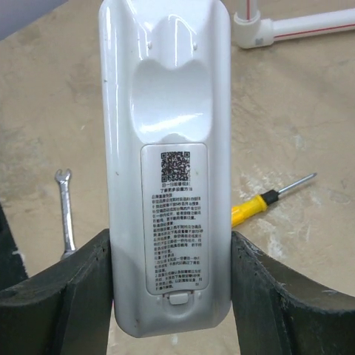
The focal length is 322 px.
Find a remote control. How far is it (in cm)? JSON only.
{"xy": [169, 148], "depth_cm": 11.4}
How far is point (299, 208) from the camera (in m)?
0.341
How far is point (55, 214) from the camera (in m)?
0.394
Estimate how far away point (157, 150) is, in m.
0.114
